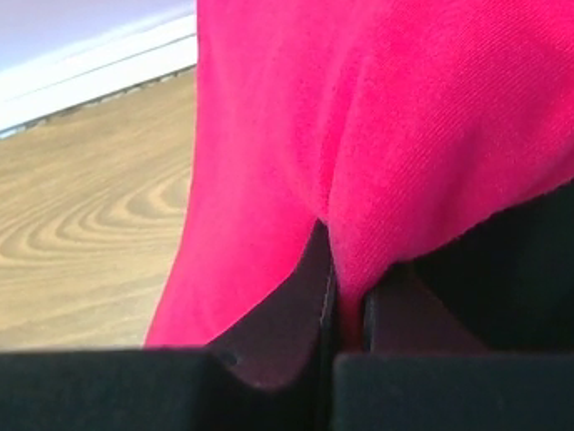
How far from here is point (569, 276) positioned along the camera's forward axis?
228mm

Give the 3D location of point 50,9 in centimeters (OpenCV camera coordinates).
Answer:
(-10.8, -9.6, 31.2)

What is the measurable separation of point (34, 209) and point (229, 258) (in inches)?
9.80

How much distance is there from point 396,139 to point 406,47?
1.6 cm

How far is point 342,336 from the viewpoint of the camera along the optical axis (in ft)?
0.291

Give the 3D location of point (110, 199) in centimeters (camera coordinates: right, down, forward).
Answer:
(-9.3, -0.9, 37.0)

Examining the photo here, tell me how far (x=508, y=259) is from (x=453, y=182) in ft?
0.457

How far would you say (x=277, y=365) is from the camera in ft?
0.242

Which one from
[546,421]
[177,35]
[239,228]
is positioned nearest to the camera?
[546,421]

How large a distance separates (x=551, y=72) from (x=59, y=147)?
0.329 meters

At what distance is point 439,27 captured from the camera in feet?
0.339

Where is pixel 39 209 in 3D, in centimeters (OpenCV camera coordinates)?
(-13.6, -0.4, 38.9)

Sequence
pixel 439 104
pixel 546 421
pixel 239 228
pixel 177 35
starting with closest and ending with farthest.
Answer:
pixel 546 421 < pixel 439 104 < pixel 239 228 < pixel 177 35

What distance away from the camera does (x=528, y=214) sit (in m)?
0.232

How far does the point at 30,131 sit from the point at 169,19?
10.8 centimetres

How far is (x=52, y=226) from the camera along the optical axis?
1.265ft

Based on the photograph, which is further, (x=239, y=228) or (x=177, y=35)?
(x=177, y=35)

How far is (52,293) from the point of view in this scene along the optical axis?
1.266 feet

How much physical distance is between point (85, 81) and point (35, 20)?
2.22 inches

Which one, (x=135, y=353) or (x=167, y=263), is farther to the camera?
(x=167, y=263)

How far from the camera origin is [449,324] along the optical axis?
0.281ft

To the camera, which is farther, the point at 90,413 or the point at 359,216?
the point at 359,216

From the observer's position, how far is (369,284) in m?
0.103
